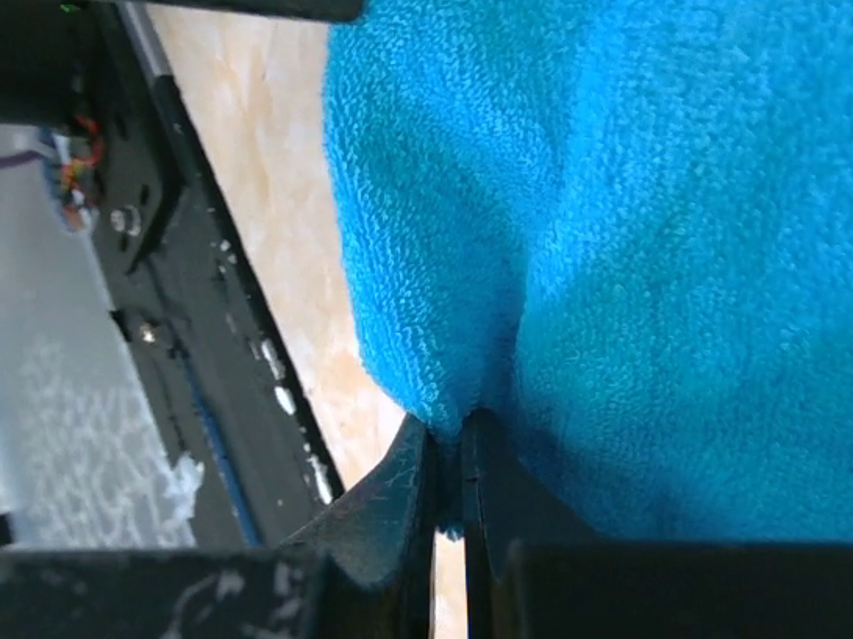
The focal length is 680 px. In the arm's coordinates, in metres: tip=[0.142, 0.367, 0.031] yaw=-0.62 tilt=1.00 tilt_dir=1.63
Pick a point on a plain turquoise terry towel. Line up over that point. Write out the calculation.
Plain turquoise terry towel: at (738, 175)
Spot straight below the gripper: (495, 410)
Offset right in the picture ≈ 0.056 m
Offset up in the picture ≈ 0.051 m
Picture right, in the arm's axes = (cos(yaw), sin(yaw)) = (cos(-0.62), sin(-0.62)) = (0.814, -0.581)
Picture up, in the arm's axes = (-sin(yaw), cos(yaw)) = (0.581, 0.814)
Move = offset right × picture right + offset up × picture up = 0.056 × (0.814, -0.581) + 0.051 × (0.581, 0.814) = (0.075, 0.009) m
Goal = tip + move = (0.142, 0.367) + (0.075, 0.009) = (0.217, 0.376) m
Distance to move = √(0.075² + 0.009²) = 0.076 m
Already lined up (within 0.02 m)? 0.076 ≥ 0.02, so no
